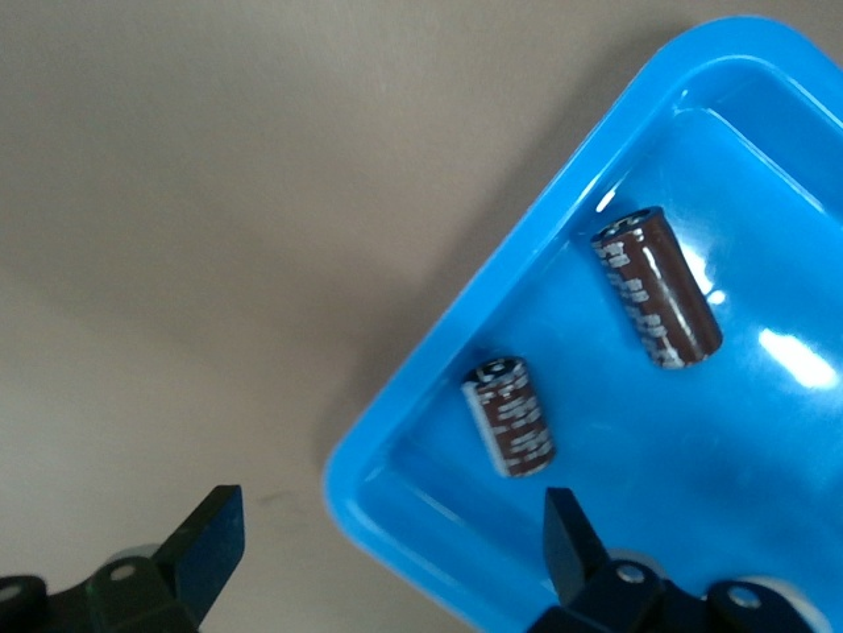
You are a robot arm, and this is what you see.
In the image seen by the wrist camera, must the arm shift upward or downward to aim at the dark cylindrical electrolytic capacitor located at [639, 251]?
Up
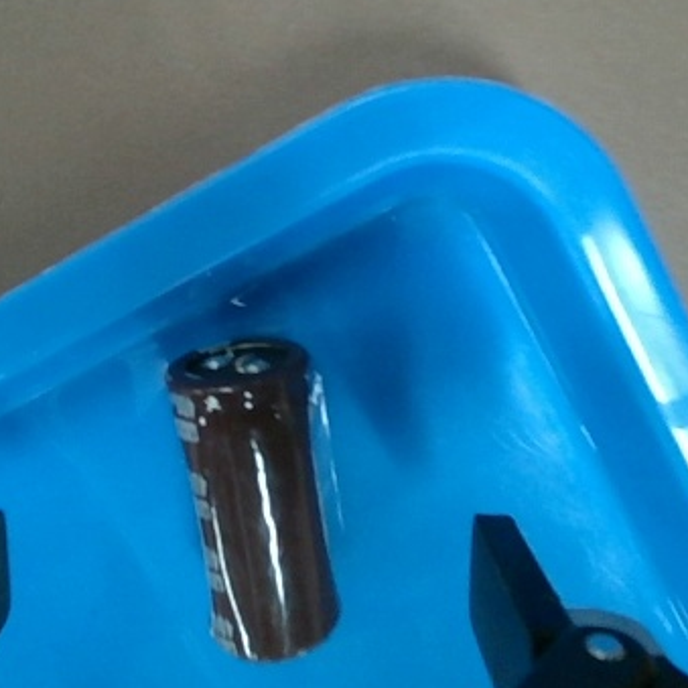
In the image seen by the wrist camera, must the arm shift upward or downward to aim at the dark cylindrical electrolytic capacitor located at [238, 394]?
Up
